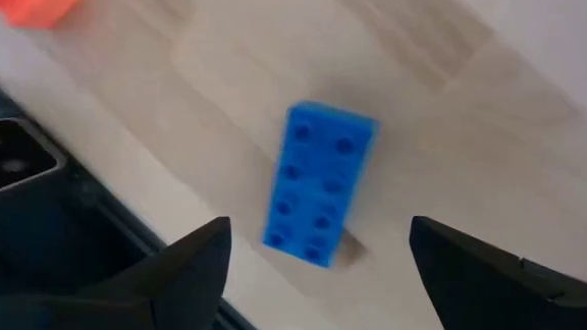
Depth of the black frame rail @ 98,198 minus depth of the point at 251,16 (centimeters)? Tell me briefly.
Looks like 6.9 cm.

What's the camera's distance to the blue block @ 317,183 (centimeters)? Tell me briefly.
Looks like 12.7 cm.

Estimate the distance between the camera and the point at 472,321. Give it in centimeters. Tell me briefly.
It's 7.6 cm away.

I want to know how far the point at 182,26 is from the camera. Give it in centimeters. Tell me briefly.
Estimated at 14.7 cm.

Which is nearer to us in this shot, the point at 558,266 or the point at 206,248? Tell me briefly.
Closer: the point at 206,248

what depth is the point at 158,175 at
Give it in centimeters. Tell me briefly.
That's 18.1 cm.

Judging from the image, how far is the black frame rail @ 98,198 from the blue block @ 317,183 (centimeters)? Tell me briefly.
Approximately 15.4 cm.

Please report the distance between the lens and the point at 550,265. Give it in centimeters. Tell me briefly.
Roughly 12.7 cm from the viewpoint.

